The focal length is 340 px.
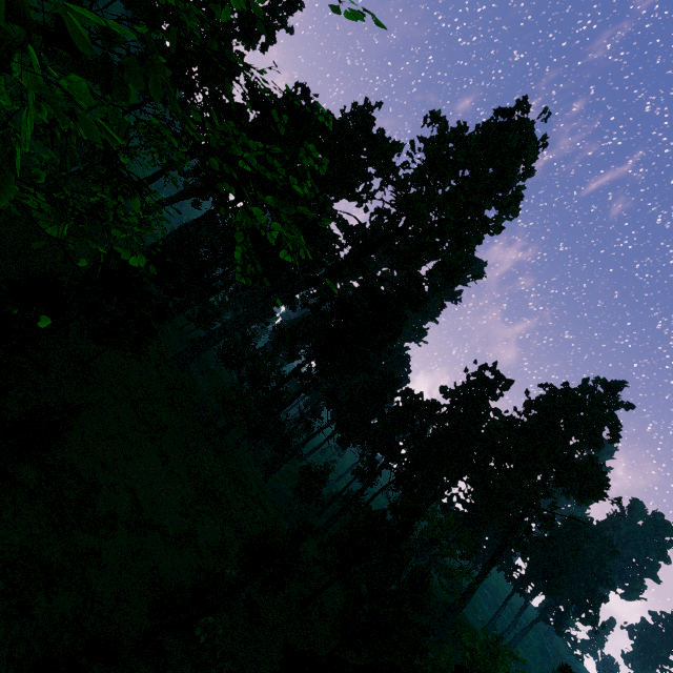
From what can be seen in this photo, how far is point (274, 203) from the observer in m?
8.02

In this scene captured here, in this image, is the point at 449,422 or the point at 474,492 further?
the point at 474,492

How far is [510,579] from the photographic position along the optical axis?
68688mm

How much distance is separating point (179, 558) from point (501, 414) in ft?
190

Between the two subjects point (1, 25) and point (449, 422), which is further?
point (449, 422)

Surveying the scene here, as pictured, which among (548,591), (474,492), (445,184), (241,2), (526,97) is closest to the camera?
(241,2)

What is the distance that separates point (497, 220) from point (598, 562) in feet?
273

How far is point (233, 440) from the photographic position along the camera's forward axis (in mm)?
42375

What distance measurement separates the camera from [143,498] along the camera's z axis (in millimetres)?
17297

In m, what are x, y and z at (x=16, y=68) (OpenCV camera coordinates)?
(-3.23, -2.70, 3.39)

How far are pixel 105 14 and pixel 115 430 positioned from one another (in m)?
102

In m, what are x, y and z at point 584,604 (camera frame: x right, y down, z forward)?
(52.90, 57.16, 71.88)

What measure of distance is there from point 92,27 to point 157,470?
96624mm

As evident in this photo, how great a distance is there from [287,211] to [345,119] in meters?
44.2

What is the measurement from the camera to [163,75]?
2811 mm

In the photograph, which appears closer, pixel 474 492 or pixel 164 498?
pixel 164 498

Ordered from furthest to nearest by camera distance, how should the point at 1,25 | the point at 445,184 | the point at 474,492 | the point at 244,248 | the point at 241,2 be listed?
the point at 474,492 → the point at 445,184 → the point at 244,248 → the point at 241,2 → the point at 1,25

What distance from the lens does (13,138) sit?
48.4 ft

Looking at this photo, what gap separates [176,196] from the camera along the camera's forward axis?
38781mm

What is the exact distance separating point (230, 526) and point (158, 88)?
2742 cm

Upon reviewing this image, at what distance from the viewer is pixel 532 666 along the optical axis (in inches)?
2970

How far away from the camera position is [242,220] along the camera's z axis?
18.6 ft

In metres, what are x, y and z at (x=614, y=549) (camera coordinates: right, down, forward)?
(62.82, 48.09, 76.00)
